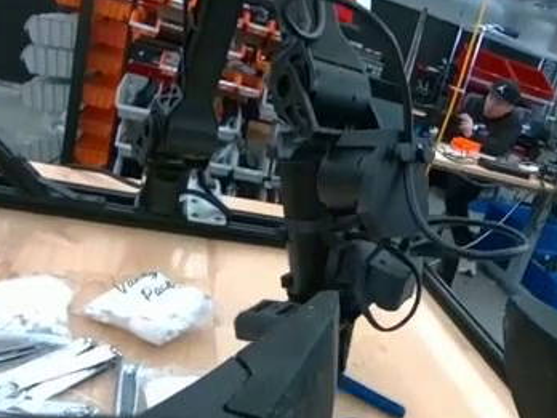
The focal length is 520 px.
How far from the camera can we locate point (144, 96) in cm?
255.2

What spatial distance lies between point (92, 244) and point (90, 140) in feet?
7.105

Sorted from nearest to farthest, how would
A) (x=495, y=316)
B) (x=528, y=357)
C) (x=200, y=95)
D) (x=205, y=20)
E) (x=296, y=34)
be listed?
(x=528, y=357) → (x=296, y=34) → (x=205, y=20) → (x=200, y=95) → (x=495, y=316)

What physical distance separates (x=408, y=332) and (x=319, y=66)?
1.083 ft

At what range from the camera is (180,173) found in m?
0.682

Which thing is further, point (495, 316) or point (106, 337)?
point (495, 316)

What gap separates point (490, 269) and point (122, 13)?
2.573 m

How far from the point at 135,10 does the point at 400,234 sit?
7.867 feet

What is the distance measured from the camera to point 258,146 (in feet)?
7.674

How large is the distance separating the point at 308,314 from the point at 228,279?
20.63 inches

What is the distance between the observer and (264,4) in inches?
86.45

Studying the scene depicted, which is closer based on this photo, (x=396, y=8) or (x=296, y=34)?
(x=296, y=34)

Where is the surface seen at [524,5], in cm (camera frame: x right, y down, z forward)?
(256.7, -214.0, 510.5)

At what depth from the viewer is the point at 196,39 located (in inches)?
23.24

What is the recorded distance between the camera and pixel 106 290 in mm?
534

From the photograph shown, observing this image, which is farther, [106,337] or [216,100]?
[216,100]

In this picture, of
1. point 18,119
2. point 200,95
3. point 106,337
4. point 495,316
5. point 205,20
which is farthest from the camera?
point 18,119

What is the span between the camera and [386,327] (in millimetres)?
579

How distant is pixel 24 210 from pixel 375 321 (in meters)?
0.426

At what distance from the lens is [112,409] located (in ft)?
1.265

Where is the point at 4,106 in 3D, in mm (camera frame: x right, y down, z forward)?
(-1641, -620, 3483)

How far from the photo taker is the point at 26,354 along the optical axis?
0.414m

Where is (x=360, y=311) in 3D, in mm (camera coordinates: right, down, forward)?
(70, 87, 431)
